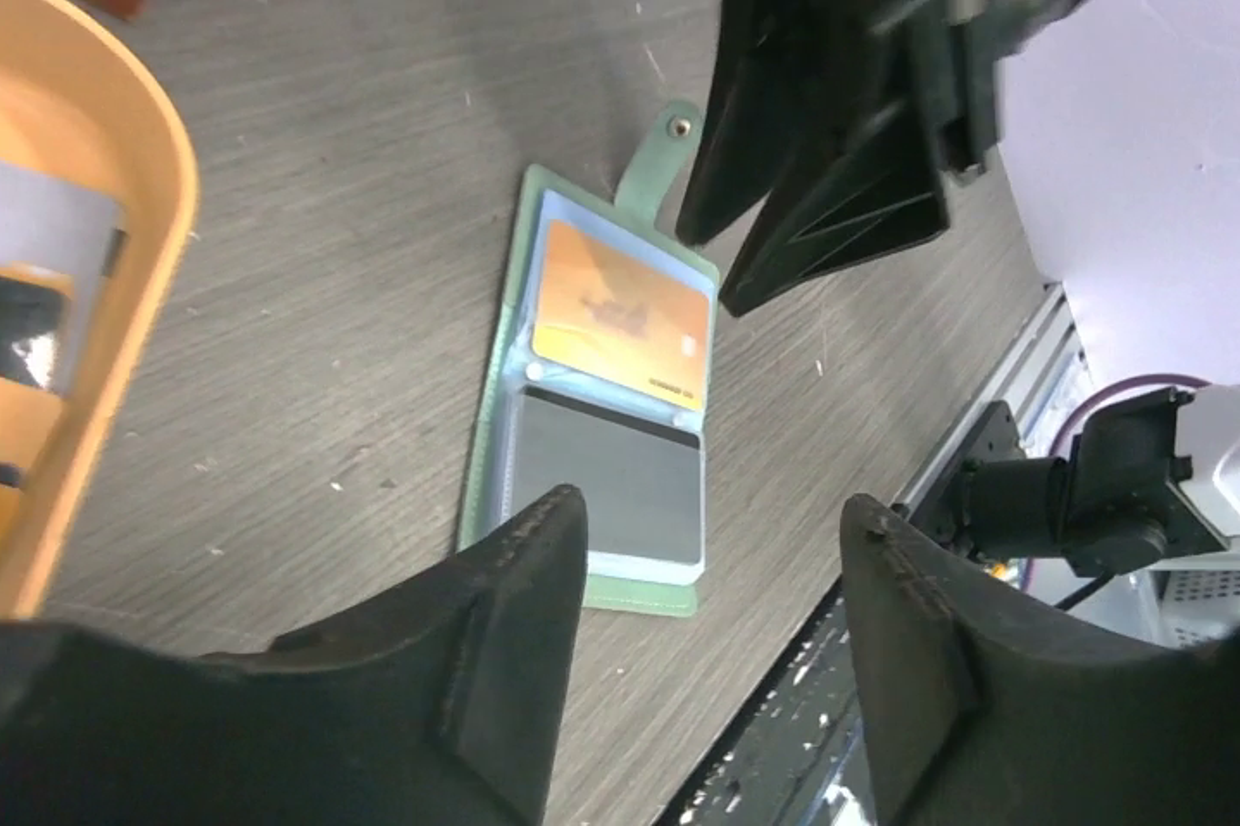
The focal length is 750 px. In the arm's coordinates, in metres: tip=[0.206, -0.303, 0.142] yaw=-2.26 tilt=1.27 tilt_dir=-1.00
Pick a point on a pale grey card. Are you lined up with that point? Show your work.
Pale grey card: pixel (43, 223)
Where the gripper would land, going straight down: (426, 547)
Error right in the image ≈ -0.106 m
Error up in the image ≈ 0.066 m
Image right, in the arm's axes = (cos(yaw), sin(yaw)) = (cos(-2.26), sin(-2.26)) = (-0.636, -0.772)
Image up, in the arm's axes = (-sin(yaw), cos(yaw)) = (0.772, -0.636)
Move = error right × image right + error up × image up = -0.106 × (-0.636, -0.772) + 0.066 × (0.772, -0.636) = (0.118, 0.040) m
New position = tip + move = (0.206, -0.303) + (0.118, 0.040) = (0.324, -0.263) m
Length of the move = √(0.118² + 0.040²) = 0.125 m
Lined up (within 0.02 m)? 0.125 ≥ 0.02, so no
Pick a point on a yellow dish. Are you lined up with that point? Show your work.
Yellow dish: pixel (164, 188)
Where the gripper would land, going straight down: (426, 547)
Error right in the image ≈ -0.088 m
Error up in the image ≈ 0.072 m
Image right, in the arm's axes = (cos(yaw), sin(yaw)) = (cos(-2.26), sin(-2.26)) = (-0.636, -0.772)
Image up, in the arm's axes = (-sin(yaw), cos(yaw)) = (0.772, -0.636)
Move = error right × image right + error up × image up = -0.088 × (-0.636, -0.772) + 0.072 × (0.772, -0.636) = (0.112, 0.022) m
New position = tip + move = (0.206, -0.303) + (0.112, 0.022) = (0.318, -0.281) m
Length of the move = √(0.112² + 0.022²) = 0.114 m
Lined up (within 0.02 m)? 0.114 ≥ 0.02, so no
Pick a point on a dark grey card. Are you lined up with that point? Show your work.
Dark grey card: pixel (609, 481)
Where the gripper would land, going straight down: (426, 547)
Error right in the image ≈ 0.058 m
Error up in the image ≈ 0.027 m
Image right, in the arm's axes = (cos(yaw), sin(yaw)) = (cos(-2.26), sin(-2.26)) = (-0.636, -0.772)
Image up, in the arm's axes = (-sin(yaw), cos(yaw)) = (0.772, -0.636)
Move = error right × image right + error up × image up = 0.058 × (-0.636, -0.772) + 0.027 × (0.772, -0.636) = (-0.016, -0.062) m
New position = tip + move = (0.206, -0.303) + (-0.016, -0.062) = (0.190, -0.365) m
Length of the move = √((-0.016)² + (-0.062)²) = 0.064 m
Lined up (within 0.02 m)? 0.064 ≥ 0.02, so no
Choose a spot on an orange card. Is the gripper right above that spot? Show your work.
Orange card: pixel (621, 326)
Where the gripper would land, going straight down: (426, 547)
Error right in the image ≈ 0.060 m
Error up in the image ≈ 0.089 m
Image right, in the arm's axes = (cos(yaw), sin(yaw)) = (cos(-2.26), sin(-2.26)) = (-0.636, -0.772)
Image up, in the arm's axes = (-sin(yaw), cos(yaw)) = (0.772, -0.636)
Move = error right × image right + error up × image up = 0.060 × (-0.636, -0.772) + 0.089 × (0.772, -0.636) = (0.031, -0.103) m
New position = tip + move = (0.206, -0.303) + (0.031, -0.103) = (0.237, -0.406) m
Length of the move = √(0.031² + (-0.103)²) = 0.108 m
Lined up (within 0.02 m)? 0.108 ≥ 0.02, so no
